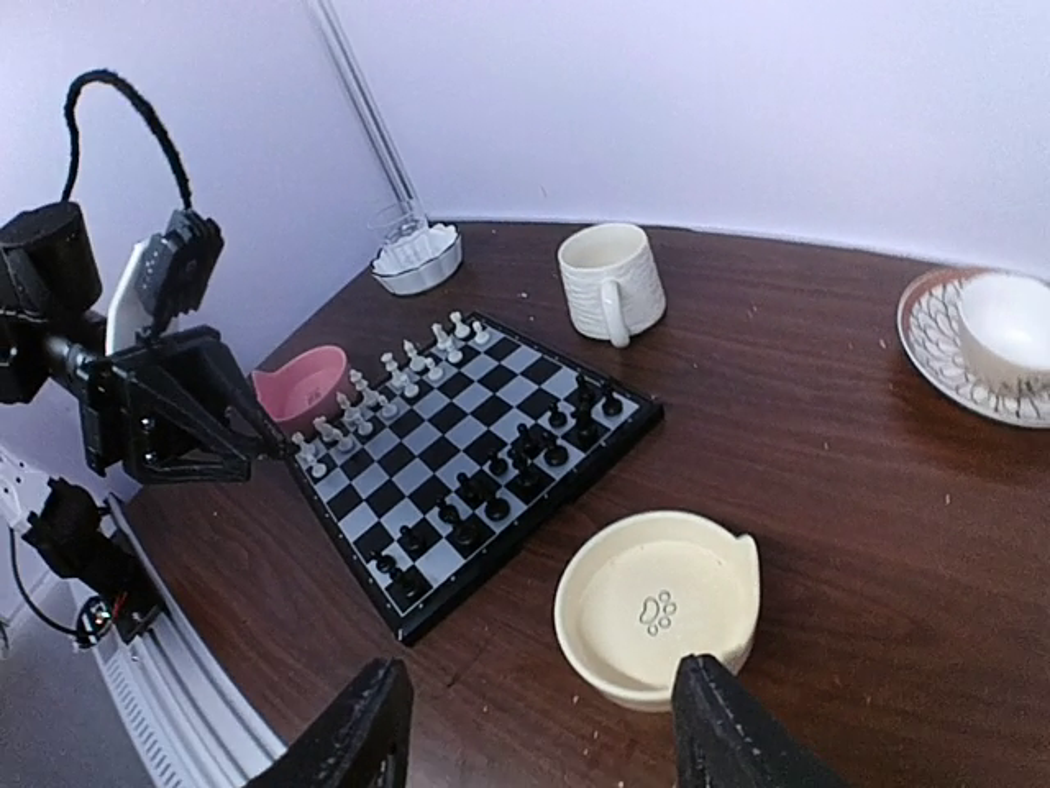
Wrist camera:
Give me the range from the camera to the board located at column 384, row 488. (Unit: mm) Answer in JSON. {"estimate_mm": 480}
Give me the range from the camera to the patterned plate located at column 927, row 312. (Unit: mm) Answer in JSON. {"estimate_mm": 422}
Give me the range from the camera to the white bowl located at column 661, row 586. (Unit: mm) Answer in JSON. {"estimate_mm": 346}
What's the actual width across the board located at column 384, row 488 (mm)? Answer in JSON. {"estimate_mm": 273}
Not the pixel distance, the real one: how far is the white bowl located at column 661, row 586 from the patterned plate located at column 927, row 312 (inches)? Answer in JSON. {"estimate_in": 13.9}
